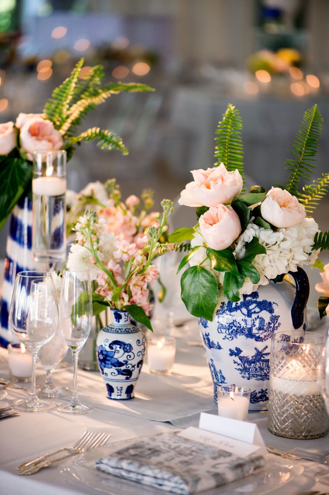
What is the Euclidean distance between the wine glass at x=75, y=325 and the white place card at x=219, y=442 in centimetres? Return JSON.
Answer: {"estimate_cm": 31}
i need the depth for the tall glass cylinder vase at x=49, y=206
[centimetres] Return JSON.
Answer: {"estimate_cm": 178}
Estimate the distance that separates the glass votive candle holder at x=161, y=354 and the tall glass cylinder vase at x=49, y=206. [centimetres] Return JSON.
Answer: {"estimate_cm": 35}
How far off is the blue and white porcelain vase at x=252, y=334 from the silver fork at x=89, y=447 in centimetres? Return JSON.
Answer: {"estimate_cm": 32}
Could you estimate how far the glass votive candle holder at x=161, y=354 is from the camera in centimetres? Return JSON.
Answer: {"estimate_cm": 168}
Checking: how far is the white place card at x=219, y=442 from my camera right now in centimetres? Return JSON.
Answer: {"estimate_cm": 128}
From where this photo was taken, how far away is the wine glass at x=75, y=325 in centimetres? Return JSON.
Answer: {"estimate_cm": 147}
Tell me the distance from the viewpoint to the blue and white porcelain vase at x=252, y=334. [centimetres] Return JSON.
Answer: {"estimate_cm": 149}
